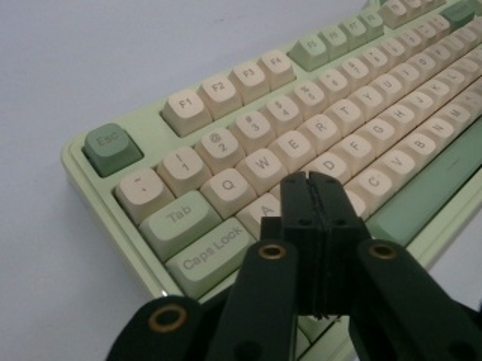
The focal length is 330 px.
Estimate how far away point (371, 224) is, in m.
0.137
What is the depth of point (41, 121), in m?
0.189
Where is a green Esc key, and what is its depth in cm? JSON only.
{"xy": [112, 151], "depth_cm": 13.4}
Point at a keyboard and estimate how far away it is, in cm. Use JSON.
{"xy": [384, 104], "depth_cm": 18.2}
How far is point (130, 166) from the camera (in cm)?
14.1
